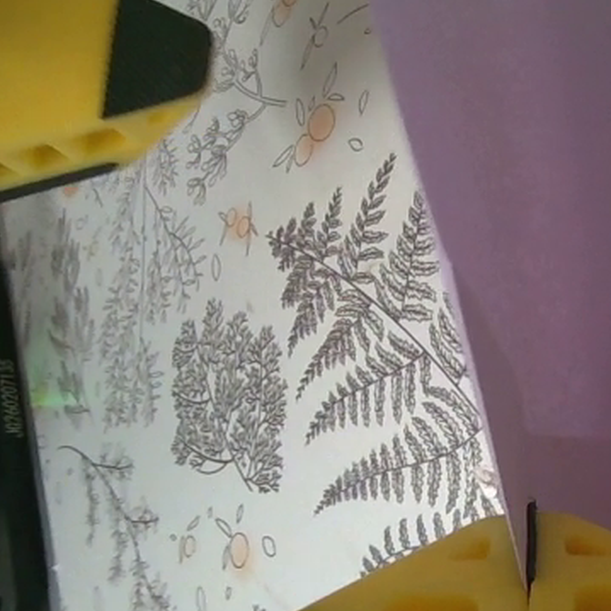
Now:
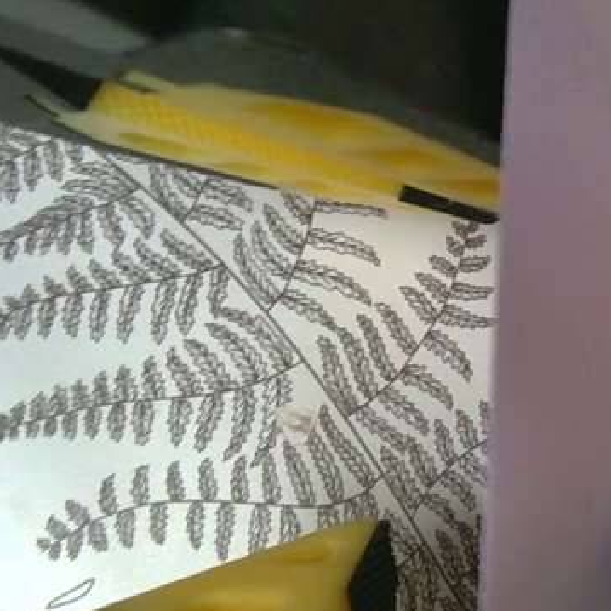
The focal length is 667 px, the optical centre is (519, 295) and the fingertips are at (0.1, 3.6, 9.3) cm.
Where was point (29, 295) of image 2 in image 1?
[332, 398]
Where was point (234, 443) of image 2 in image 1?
[451, 498]
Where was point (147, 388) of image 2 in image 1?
[397, 459]
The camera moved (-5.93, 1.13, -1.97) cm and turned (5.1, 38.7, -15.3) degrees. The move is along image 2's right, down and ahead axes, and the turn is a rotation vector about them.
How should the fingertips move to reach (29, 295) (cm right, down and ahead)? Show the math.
Match in image 1: (332, 398)
Lens distortion: small
Corrected for the turn = (332, 398) rotated by (-5.1, -38.7, 15.3) degrees = (-478, 372)
Disparity in x = -478 - 29 = -507 px
Pixels from centre = -478 - 519 = -997 px
Depth = (focal length * move right - pixels from centre * move ahead) / disparity = (667 * (-5.93) - (-997) * (-1.97)) / (-507) = (-3955.31 - 1964.09) / (-507) = -5919.4 / (-507) = 11.7 cm
Right of the camera = (x - centre x) * depth / focal length = (29 - 519) * 11.7 / 667 = -8.6 cm
Down from the camera = (y - centre y) * depth / focal length = (295 - 295) * 11.7 / 667 = 0.0 cm
Offset = (right, down, depth) - fingertips = (-8.6, 0.0, 11.7) - (0.1, 3.6, 9.3) = (-8.7, -3.6, 2.4) cm
Between the fingers? no
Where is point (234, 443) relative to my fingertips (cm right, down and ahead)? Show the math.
Match in image 1: (451, 498)
Lens distortion: small
Corrected for the turn = (451, 498) rotated by (-5.1, -38.7, 15.3) degrees = (-253, 556)
Disparity in x = -253 - 234 = -487 px
Pixels from centre = -253 - 519 = -772 px
Depth = (focal length * move right - pixels from centre * move ahead) / disparity = (667 * (-5.93) - (-772) * (-1.97)) / (-487) = (-3955.31 - 1520.84) / (-487) = -5476.15 / (-487) = 11.2 cm
Right of the camera = (x - centre x) * depth / focal length = (234 - 519) * 11.2 / 667 = -4.8 cm
Down from the camera = (y - centre y) * depth / focal length = (443 - 295) * 11.2 / 667 = 2.5 cm
Offset = (right, down, depth) - fingertips = (-4.8, 2.5, 11.2) - (0.1, 3.6, 9.3) = (-4.9, -1.1, 1.9) cm
Between the fingers? no
